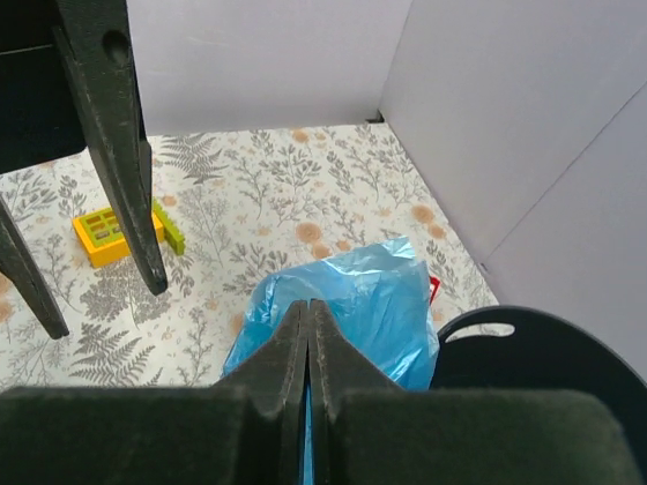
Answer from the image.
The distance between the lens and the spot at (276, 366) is 89 millimetres.
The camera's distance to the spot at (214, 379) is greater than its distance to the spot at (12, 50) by 367 millimetres.
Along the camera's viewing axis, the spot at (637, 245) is 489 millimetres out.
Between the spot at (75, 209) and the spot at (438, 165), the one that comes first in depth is the spot at (75, 209).
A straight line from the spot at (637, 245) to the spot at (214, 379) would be 486 millimetres long.
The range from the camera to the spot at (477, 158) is 691 millimetres.
